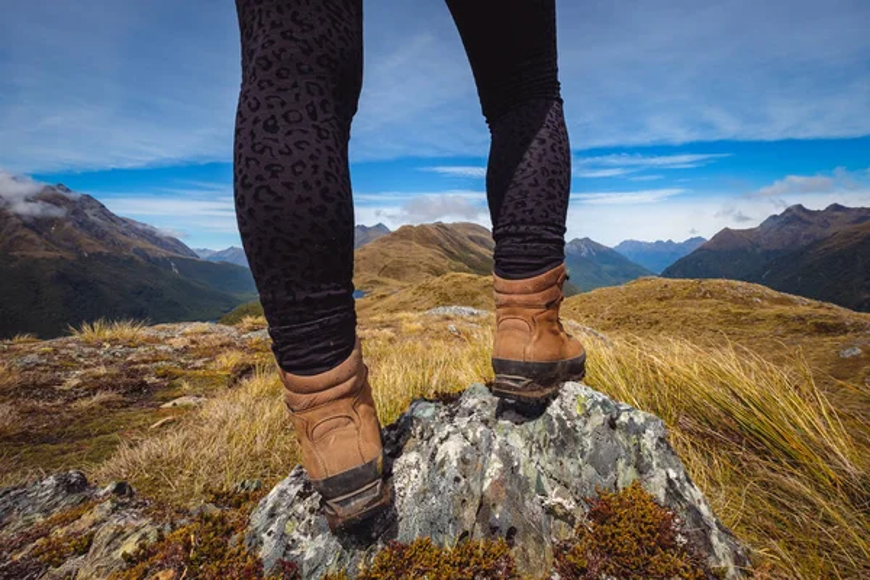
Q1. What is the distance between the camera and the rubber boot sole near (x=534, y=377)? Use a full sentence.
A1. The rubber boot sole near (x=534, y=377) has a depth from the camera of 54.8 centimeters.

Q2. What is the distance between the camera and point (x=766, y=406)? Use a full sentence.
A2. Point (x=766, y=406) has a depth from the camera of 55.5 centimeters.

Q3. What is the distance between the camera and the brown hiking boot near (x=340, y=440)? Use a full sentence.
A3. The brown hiking boot near (x=340, y=440) has a depth from the camera of 54.1 centimeters.

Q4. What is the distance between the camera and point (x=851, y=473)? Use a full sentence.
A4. Point (x=851, y=473) has a depth from the camera of 54.8 centimeters.

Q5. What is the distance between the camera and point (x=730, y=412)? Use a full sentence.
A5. Point (x=730, y=412) has a depth from the camera of 55.9 centimeters.

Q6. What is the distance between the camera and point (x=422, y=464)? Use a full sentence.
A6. Point (x=422, y=464) has a depth from the camera of 54.8 centimeters.

